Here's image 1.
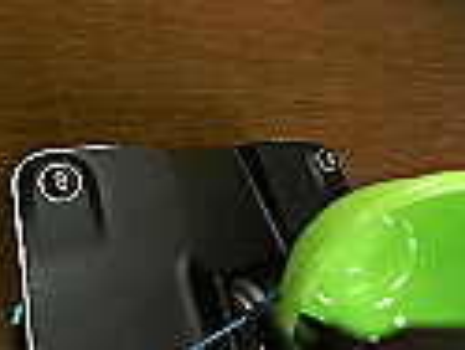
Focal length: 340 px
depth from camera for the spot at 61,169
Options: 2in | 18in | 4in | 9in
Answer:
18in
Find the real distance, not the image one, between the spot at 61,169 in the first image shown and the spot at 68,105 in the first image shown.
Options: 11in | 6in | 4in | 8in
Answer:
11in
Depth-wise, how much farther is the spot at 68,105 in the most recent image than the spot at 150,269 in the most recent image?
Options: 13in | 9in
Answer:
9in
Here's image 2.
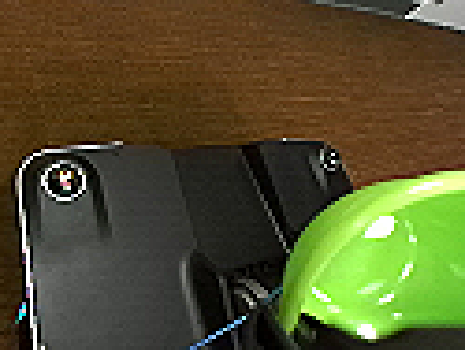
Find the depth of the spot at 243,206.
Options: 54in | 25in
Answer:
25in
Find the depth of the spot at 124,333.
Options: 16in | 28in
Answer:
16in
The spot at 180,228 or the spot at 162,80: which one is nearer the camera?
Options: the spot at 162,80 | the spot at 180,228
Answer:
the spot at 180,228
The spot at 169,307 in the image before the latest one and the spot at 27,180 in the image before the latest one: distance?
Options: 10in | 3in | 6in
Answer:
10in
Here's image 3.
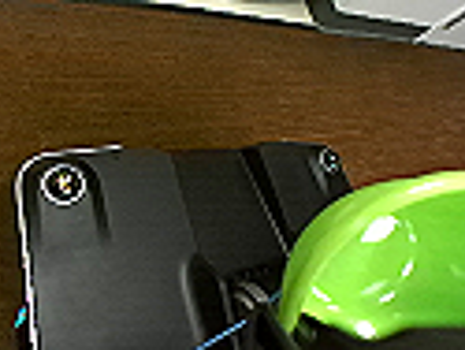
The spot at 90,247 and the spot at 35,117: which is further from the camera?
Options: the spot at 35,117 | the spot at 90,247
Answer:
the spot at 35,117
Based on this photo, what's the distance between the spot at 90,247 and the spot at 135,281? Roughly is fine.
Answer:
3in.
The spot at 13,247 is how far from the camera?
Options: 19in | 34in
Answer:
19in
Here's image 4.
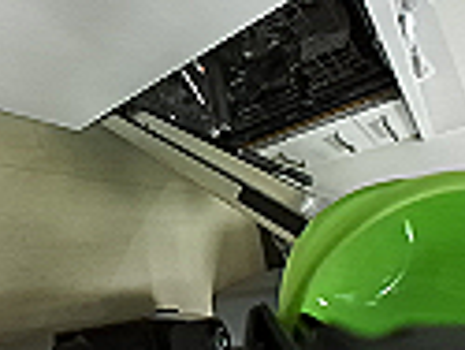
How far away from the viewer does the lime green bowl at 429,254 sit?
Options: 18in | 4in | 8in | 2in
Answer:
8in
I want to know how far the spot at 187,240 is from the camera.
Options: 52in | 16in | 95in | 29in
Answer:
52in
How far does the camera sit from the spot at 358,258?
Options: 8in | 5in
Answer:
8in
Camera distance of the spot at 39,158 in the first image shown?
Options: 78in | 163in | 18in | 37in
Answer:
18in
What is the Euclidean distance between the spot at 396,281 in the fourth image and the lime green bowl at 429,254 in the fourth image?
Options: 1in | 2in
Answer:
1in
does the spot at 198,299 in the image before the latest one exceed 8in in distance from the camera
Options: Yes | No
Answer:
Yes
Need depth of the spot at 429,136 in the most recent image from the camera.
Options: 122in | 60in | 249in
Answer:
60in
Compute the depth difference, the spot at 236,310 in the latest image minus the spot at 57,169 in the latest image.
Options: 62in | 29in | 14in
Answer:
14in
